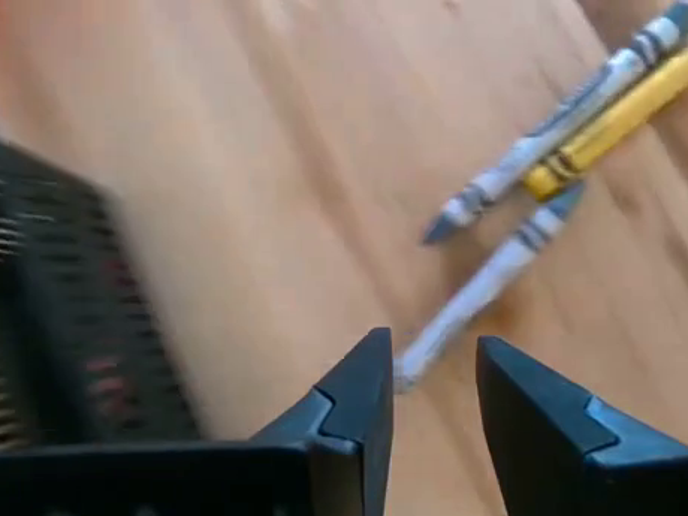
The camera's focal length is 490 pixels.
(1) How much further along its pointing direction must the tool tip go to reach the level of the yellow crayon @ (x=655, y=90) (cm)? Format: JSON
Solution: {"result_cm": 4.3}
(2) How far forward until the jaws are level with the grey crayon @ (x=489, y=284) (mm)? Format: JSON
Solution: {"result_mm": 36}
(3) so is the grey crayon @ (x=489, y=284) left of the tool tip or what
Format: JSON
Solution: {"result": false}
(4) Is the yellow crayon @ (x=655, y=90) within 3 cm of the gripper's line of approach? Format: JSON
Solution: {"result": false}
